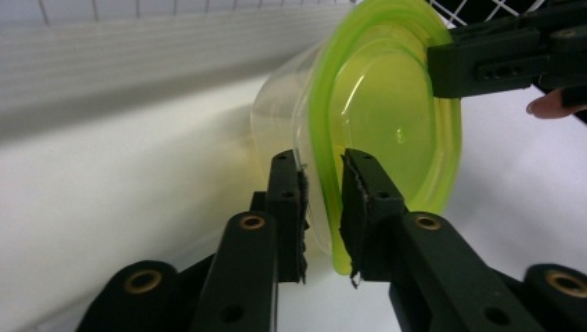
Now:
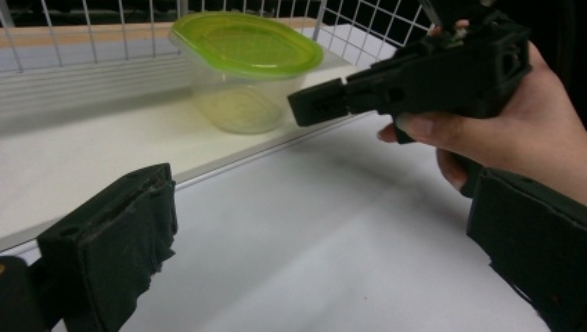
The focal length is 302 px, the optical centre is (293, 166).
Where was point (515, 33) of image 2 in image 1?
moved
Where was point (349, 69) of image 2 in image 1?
hidden
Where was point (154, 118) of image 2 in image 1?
[134, 134]
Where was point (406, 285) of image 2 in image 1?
out of view
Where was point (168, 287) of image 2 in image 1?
out of view
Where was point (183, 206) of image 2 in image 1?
hidden
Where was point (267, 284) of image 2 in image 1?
out of view
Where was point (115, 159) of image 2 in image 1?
[68, 220]
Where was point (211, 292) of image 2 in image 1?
out of view
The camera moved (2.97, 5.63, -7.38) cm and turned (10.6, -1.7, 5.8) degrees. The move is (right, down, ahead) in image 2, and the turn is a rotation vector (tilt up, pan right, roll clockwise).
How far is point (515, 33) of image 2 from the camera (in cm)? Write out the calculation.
In image 1: it moved, so can't triangulate
Estimated depth ≈ 14.9 cm
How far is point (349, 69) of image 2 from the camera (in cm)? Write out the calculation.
In image 1: hidden, so can't triangulate
Estimated depth ≈ 38.0 cm
